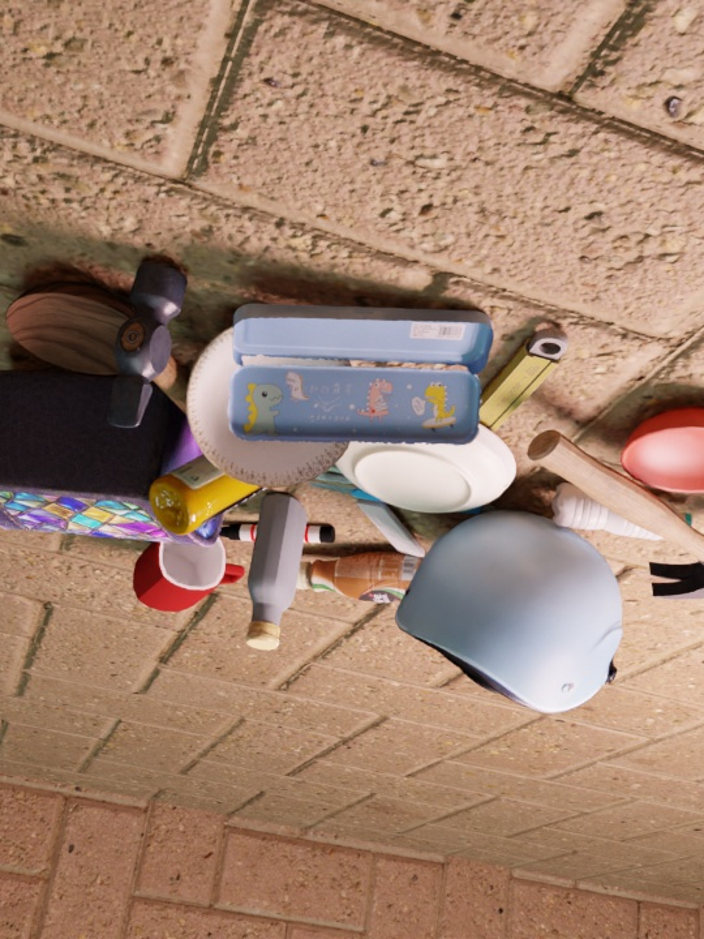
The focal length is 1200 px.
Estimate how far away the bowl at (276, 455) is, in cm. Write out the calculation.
Edges: (200, 352), (321, 474)
True size ~ 14.5 cm
Size in pixels = sqrt((321 - 200)**2 + (474 - 352)**2) = 172 px
Distance from the camera = focal length * true size / size in pixels = 1200 * 14.5 / 172 = 101.2 cm
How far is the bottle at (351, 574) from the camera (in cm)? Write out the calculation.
Edges: (301, 561), (410, 581)
True size ~ 13.0 cm
Size in pixels = sqrt((410 - 301)**2 + (581 - 561)**2) = 111 px
Distance from the camera = focal length * true size / size in pixels = 1200 * 13.0 / 111 = 140.5 cm
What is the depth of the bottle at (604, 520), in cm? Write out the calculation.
Edges: (560, 484), (656, 540)
True size ~ 11.1 cm
Size in pixels = sqrt((656 - 560)**2 + (540 - 484)**2) = 111 px
Distance from the camera = focal length * true size / size in pixels = 1200 * 11.1 / 111 = 120.0 cm
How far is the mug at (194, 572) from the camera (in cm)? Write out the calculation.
Edges: (132, 577), (244, 574)
True size ~ 13.3 cm
Size in pixels = sqrt((244 - 132)**2 + (577 - 574)**2) = 112 px
Distance from the camera = focal length * true size / size in pixels = 1200 * 13.3 / 112 = 142.5 cm
